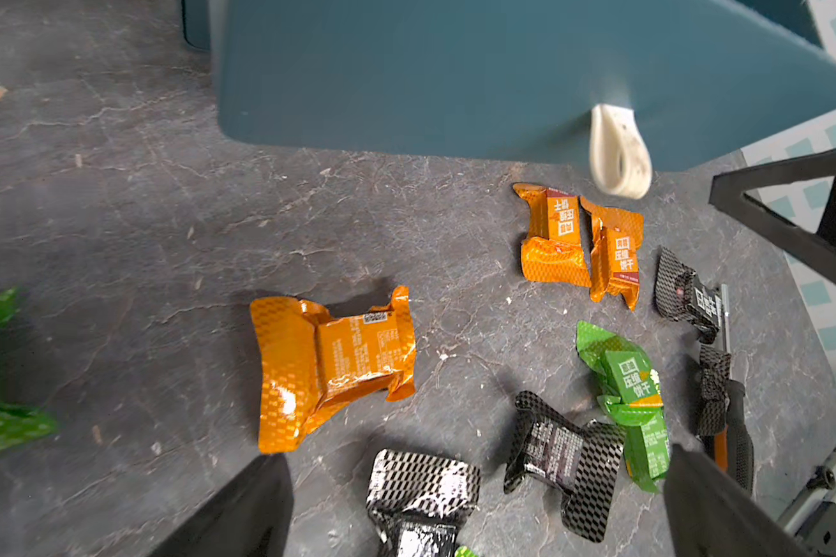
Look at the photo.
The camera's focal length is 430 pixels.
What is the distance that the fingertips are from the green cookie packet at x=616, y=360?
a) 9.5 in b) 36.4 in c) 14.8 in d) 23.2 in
a)
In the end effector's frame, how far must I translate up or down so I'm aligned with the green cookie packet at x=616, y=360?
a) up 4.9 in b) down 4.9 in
b)
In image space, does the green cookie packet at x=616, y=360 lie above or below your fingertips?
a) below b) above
b)
